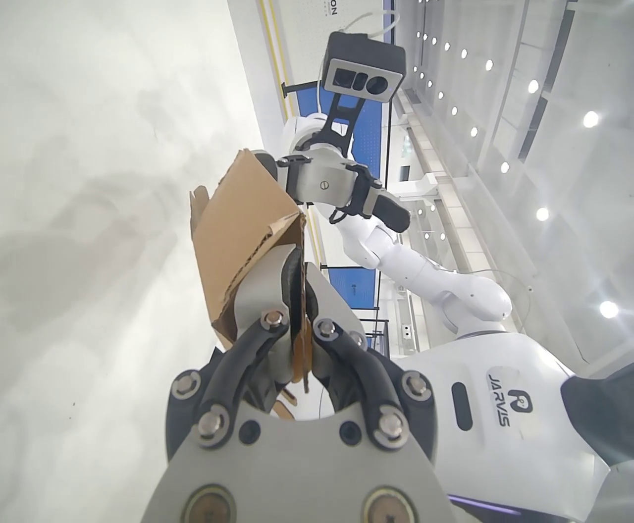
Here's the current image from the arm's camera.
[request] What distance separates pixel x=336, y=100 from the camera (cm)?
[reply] 24.2 cm
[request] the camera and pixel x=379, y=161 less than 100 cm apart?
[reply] No
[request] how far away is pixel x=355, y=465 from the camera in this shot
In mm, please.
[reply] 52 mm
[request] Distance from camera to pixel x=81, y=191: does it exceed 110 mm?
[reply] Yes
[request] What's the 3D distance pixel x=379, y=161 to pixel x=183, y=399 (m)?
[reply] 3.298 m
